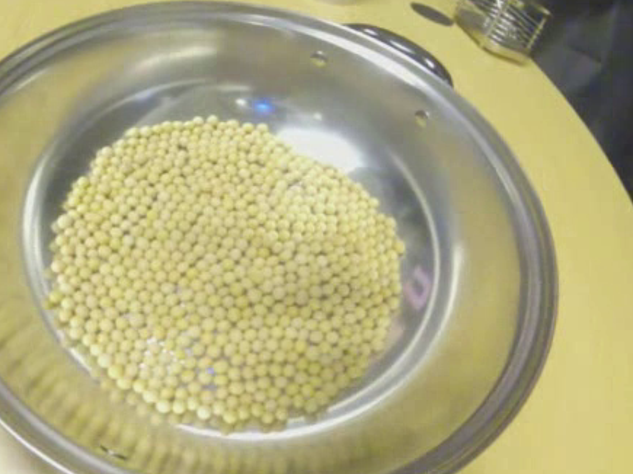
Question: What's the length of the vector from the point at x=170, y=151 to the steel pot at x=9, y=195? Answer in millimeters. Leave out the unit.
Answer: 86

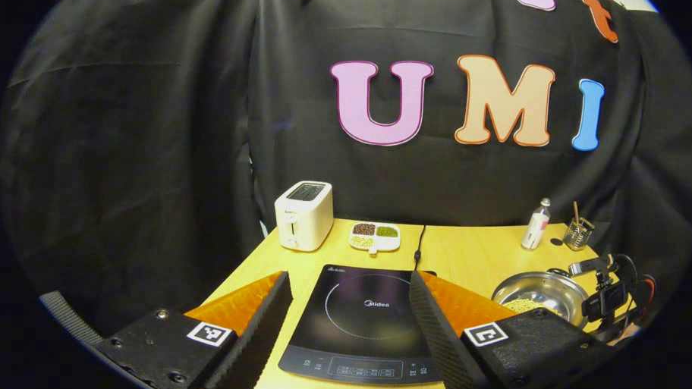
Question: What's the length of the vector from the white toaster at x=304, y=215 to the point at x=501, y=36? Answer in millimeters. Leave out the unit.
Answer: 907

